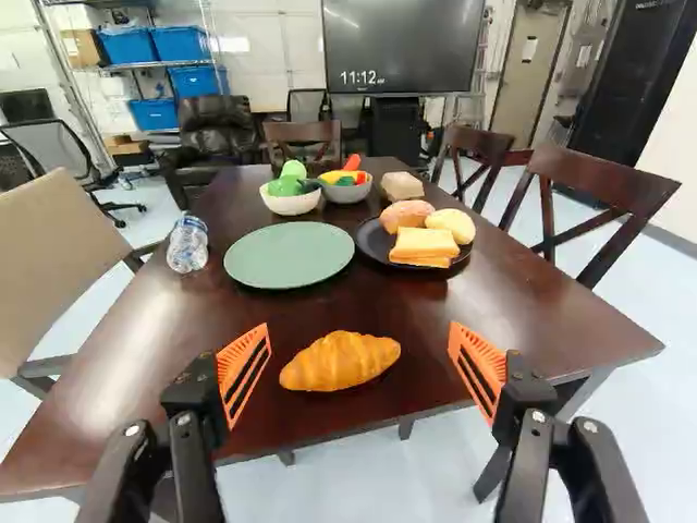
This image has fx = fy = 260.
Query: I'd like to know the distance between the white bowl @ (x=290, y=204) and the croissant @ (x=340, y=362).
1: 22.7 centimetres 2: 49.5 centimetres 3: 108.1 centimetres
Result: 2: 49.5 centimetres
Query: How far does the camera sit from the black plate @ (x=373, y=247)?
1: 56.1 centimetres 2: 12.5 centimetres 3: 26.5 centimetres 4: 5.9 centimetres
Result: 1: 56.1 centimetres
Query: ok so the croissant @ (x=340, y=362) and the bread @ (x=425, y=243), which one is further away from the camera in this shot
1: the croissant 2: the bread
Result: 2: the bread
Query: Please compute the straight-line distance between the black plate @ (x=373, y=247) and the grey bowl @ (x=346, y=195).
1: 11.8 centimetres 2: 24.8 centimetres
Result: 2: 24.8 centimetres
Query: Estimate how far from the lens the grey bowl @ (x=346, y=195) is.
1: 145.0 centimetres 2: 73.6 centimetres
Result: 2: 73.6 centimetres
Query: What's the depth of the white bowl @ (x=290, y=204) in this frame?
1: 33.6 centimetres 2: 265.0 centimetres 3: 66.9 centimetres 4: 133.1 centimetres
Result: 3: 66.9 centimetres
